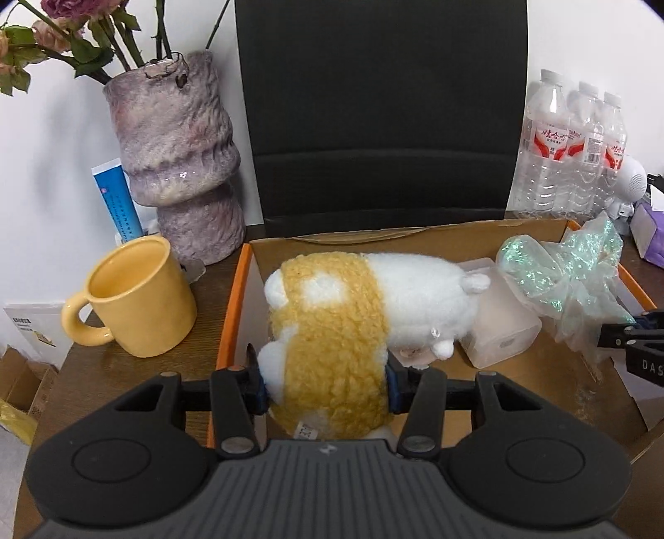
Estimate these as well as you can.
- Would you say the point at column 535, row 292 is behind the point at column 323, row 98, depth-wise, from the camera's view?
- nope
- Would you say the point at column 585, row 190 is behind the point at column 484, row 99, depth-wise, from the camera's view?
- yep
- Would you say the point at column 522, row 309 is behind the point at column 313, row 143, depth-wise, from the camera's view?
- nope
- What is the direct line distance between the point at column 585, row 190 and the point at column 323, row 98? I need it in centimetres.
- 42.6 cm
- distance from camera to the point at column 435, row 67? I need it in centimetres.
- 20.1 cm
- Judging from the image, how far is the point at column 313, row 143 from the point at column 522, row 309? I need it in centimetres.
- 21.8 cm
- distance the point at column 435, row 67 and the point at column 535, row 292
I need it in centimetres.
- 19.5 cm
